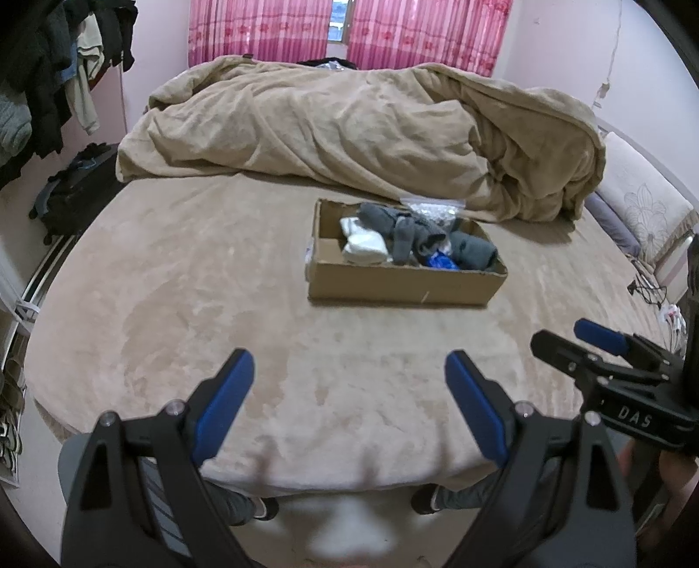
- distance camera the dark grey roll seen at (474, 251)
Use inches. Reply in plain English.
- About 13.2 inches from the camera.
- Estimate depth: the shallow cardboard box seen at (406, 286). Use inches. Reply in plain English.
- It's roughly 12.1 inches from the lens.
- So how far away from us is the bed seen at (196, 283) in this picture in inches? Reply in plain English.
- About 12.0 inches from the camera.
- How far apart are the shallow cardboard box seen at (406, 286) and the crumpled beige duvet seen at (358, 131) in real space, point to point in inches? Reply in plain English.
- It comes to 12.3 inches.
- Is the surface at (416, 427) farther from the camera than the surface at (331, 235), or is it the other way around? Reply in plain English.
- I'd go with the surface at (331, 235).
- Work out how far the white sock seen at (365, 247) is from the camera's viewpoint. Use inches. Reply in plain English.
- Roughly 11.9 inches.
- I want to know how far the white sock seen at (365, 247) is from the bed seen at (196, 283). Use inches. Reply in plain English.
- Approximately 8.5 inches.
